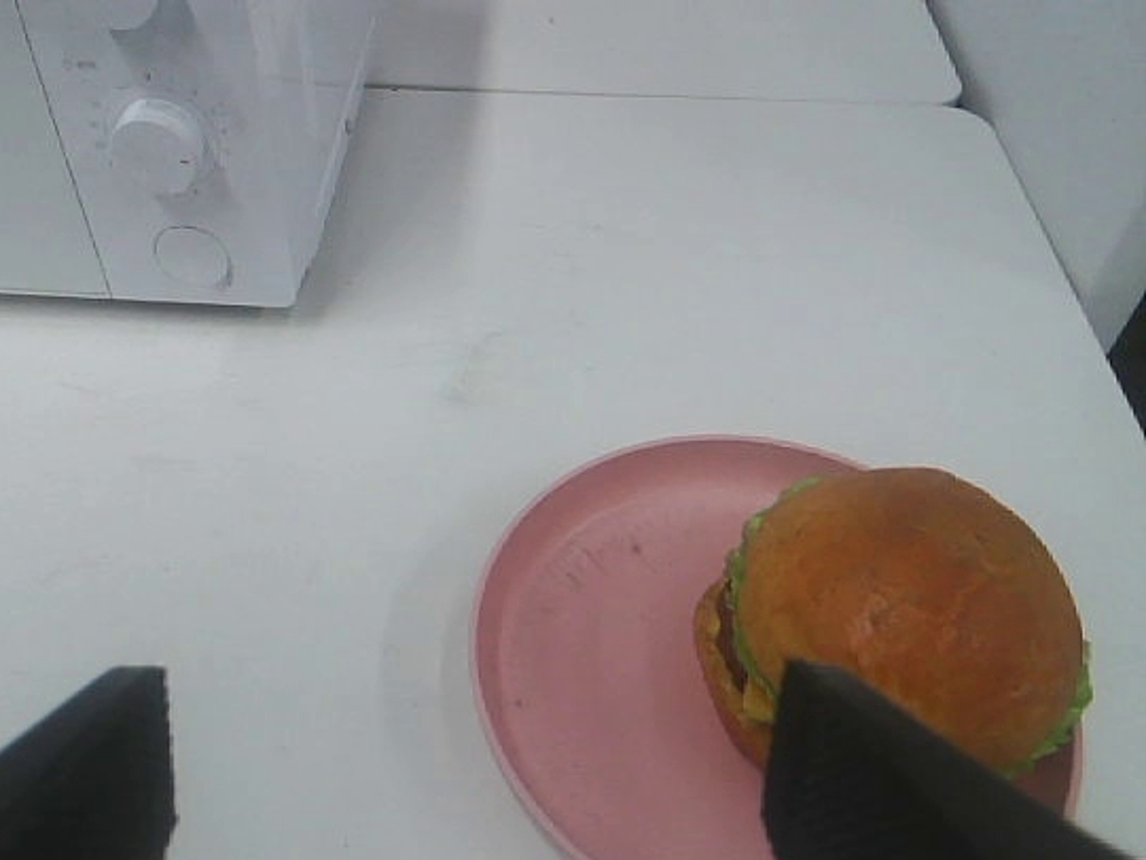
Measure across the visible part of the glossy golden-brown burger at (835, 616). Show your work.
Physical size ~ 13.0 cm
Edge pixels: (698, 610), (1081, 629)
Apparent size = sqrt((1081 - 698)**2 + (629 - 610)**2) = 383 px
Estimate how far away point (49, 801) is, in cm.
8.8
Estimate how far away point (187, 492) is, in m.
0.466
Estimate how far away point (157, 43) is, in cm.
42.7
